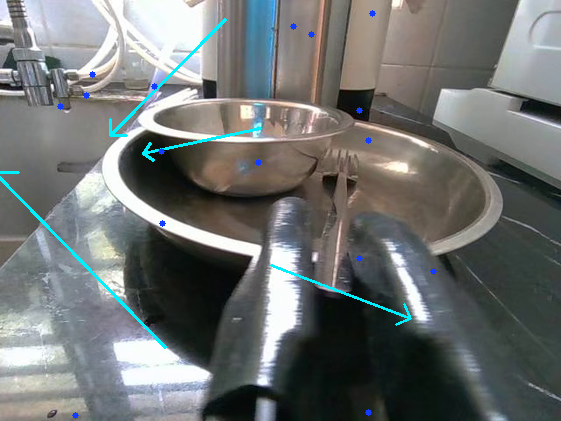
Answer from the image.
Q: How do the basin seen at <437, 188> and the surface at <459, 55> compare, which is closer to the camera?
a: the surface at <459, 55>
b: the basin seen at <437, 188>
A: b
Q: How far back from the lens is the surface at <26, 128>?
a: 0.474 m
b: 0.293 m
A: a
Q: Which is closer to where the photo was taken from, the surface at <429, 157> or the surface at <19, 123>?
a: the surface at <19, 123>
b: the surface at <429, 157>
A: b
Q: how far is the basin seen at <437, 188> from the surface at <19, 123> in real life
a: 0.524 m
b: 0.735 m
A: a
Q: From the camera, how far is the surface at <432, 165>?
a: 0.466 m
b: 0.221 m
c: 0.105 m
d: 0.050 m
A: b
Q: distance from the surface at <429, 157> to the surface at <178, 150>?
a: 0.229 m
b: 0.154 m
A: b
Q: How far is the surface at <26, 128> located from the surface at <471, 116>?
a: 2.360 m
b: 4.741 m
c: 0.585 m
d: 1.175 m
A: c
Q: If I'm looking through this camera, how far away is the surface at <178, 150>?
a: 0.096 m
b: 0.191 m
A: b
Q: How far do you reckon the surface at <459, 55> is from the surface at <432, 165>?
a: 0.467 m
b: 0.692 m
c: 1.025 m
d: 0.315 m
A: a
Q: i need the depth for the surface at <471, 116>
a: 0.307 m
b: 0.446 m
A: b
